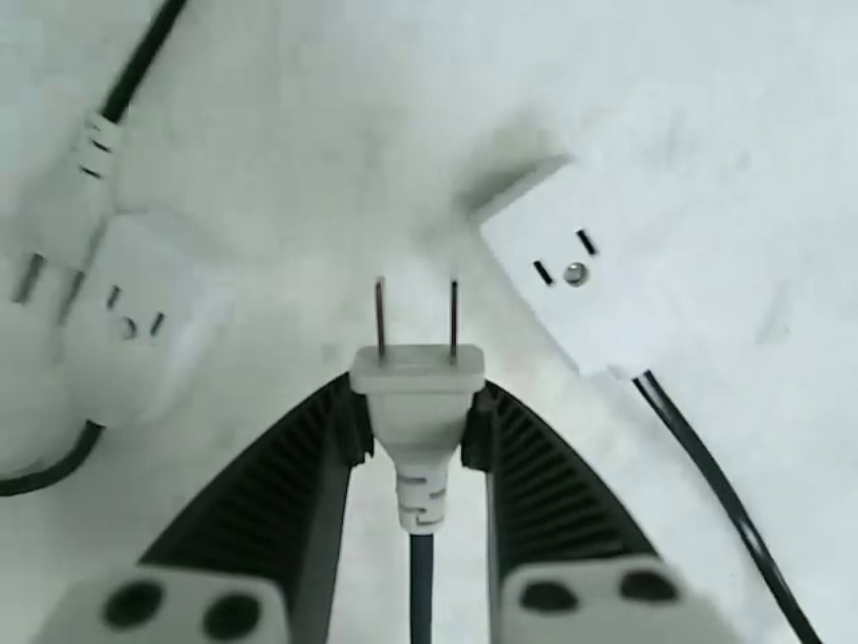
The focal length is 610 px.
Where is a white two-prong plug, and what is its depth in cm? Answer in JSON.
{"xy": [417, 380], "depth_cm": 12.2}
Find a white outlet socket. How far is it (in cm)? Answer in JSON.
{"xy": [603, 287], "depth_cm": 16.2}
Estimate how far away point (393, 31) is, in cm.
15.0
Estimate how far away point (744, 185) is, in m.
0.155
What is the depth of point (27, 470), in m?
0.181
